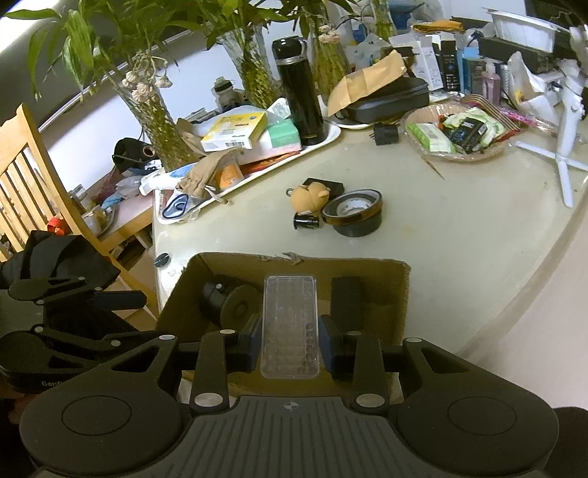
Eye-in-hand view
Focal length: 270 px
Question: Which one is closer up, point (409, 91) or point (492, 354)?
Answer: Point (492, 354).

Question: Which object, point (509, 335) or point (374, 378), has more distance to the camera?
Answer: Point (509, 335).

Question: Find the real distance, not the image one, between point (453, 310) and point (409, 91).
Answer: 479 mm.

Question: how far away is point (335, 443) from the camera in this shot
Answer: 43 mm.

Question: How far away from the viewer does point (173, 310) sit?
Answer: 275 mm.

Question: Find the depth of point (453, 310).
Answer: 257 mm.

